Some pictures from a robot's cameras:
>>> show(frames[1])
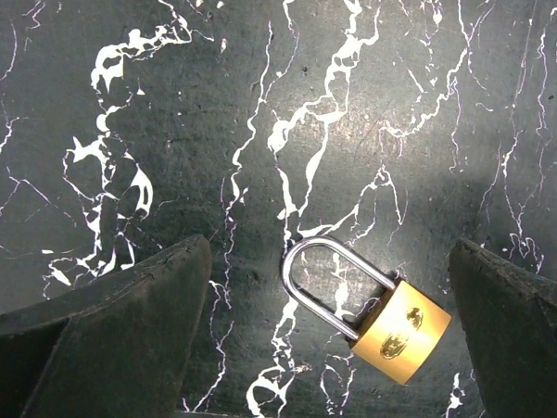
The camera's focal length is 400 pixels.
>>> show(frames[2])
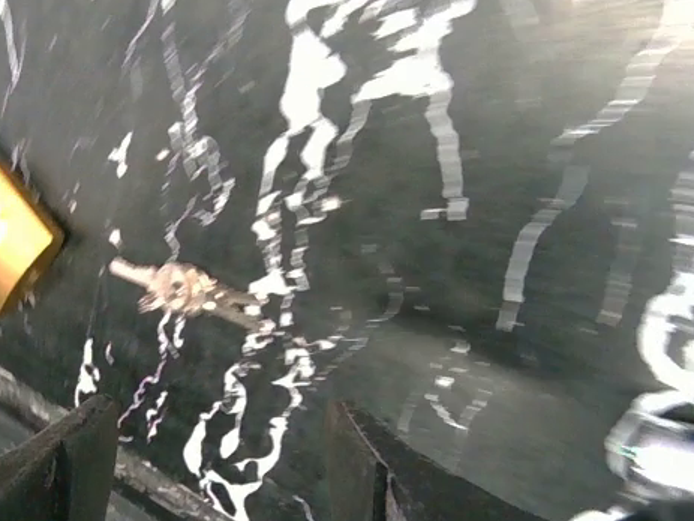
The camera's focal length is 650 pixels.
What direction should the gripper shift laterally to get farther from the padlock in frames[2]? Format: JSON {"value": "right"}
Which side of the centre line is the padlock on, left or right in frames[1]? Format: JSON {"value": "right"}
